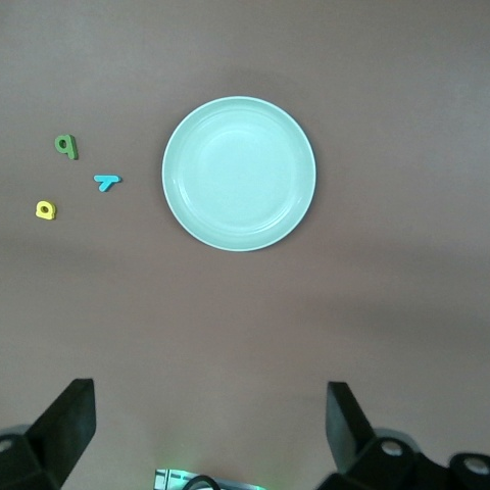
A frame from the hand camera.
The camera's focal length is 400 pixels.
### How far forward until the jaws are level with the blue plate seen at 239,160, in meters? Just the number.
0.379

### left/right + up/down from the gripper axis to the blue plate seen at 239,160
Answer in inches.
0.5 right, 5.1 up

